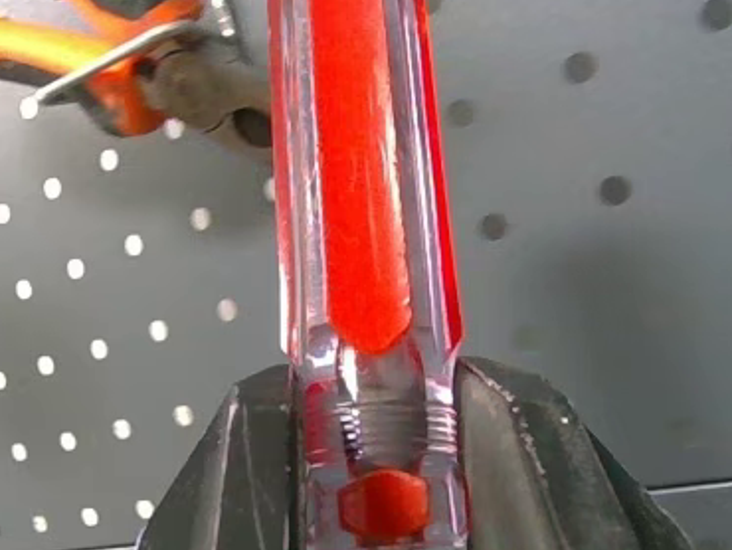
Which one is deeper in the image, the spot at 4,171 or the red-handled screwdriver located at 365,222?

spot at 4,171

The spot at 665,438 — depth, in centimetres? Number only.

15.9

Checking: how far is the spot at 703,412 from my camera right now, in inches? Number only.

6.1

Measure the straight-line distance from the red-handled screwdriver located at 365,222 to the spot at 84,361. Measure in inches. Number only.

6.1

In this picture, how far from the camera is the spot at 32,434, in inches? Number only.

9.4

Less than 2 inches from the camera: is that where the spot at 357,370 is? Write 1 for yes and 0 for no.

0

